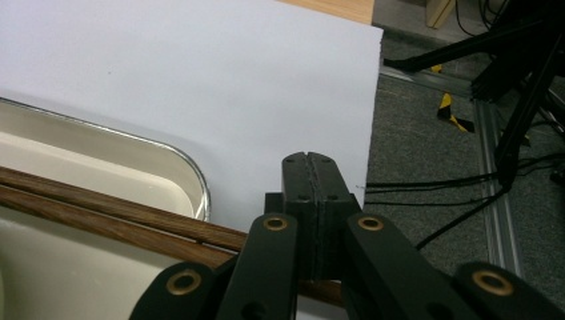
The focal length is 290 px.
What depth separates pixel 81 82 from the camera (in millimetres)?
148

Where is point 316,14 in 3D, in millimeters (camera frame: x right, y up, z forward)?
(24, 99, 195)

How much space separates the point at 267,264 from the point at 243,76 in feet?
0.412

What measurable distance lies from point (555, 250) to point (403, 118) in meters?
0.554

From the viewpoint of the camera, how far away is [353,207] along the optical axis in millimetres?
79

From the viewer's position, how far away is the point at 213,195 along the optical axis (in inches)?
4.99

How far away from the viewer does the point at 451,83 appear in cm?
105.3

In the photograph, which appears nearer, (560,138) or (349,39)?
(349,39)

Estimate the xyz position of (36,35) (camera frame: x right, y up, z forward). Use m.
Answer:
(-0.137, 0.069, 0.160)

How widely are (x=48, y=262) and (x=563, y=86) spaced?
5.161ft

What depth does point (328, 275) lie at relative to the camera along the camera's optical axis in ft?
0.263

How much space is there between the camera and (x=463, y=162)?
35.78 inches

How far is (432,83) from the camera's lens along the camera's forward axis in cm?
104.5

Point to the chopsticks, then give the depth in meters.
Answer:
(100, 211), 0.105 meters

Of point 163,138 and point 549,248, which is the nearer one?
point 163,138

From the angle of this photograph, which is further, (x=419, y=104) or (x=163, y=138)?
(x=419, y=104)

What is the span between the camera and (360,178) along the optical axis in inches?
5.46

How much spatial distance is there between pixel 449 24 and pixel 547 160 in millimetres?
664
